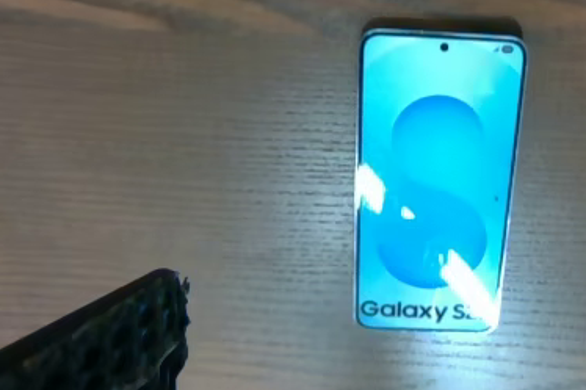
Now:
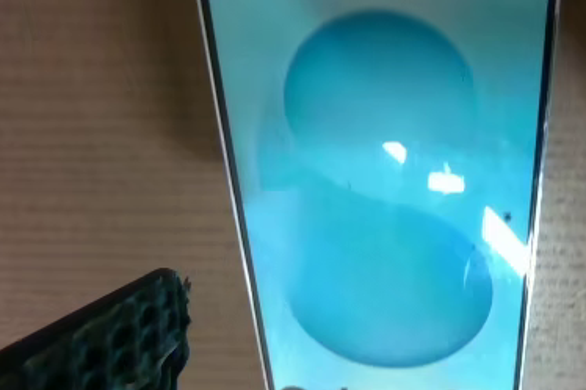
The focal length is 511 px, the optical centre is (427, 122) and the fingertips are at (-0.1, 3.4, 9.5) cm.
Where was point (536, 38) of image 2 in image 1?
[512, 113]
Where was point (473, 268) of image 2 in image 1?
[478, 227]
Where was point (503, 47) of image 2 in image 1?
[497, 116]
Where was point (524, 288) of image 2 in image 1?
[502, 240]
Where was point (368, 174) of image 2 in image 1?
[428, 173]
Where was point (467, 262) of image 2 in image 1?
[475, 223]
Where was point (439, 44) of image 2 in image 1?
[469, 111]
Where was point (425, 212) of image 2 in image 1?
[454, 194]
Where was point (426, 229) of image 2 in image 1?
[454, 204]
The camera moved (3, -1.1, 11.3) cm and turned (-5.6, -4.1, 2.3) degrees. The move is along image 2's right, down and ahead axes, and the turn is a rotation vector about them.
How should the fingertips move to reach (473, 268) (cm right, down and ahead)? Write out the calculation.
Same point in image 1: (478, 227)
Lens distortion: small
With the camera's turn undone = (478, 227) rotated by (5.6, 4.1, -2.3) degrees = (517, 174)
Parallax in y = 174 - 268 = -94 px
Pixels from centre = 174 - 122 = 52 px
Depth = (focal length × move down - pixels from centre × move ahead) / parallax = (511 × (-1.1) - 52 × 11.3) / (-94) = (-562.1 - 587.6) / (-94) = -1149.7 / (-94) = 12.2 cm
Right of the camera = (x - centre x) × depth / focal length = (473 - 427) × 12.2 / 511 = 1.1 cm
Down from the camera = (y - centre y) × depth / focal length = (268 - 122) × 12.2 / 511 = 3.5 cm
From the fingertips = (right, down, depth) - fingertips = (1.1, 3.5, 12.2) - (-0.1, 3.4, 9.5) = (1.2, 0.1, 2.7) cm
Would closing now pinch that exact spot? no
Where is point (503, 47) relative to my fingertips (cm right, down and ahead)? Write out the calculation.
Same point in image 1: (497, 116)
Lens distortion: small
With the camera's turn undone = (497, 116) rotated by (5.6, 4.1, -2.3) degrees = (534, 62)
Parallax in x = 534 - 503 = 31 px
Pixels from centre = 534 - 427 = 107 px
Depth = (focal length × move right - pixels from centre × move ahead) / parallax = (511 × 3 - 107 × 11.3) / 31 = (1533 - 1209.1) / 31 = 323.9 / 31 = 10.4 cm
Right of the camera = (x - centre x) × depth / focal length = (503 - 427) × 10.4 / 511 = 1.5 cm
Down from the camera = (y - centre y) × depth / focal length = (47 - 122) × 10.4 / 511 = -1.5 cm
From the fingertips = (right, down, depth) - fingertips = (1.5, -1.5, 10.4) - (-0.1, 3.4, 9.5) = (1.6, -4.9, 0.9) cm
Would closing now pinch that exact spot? no
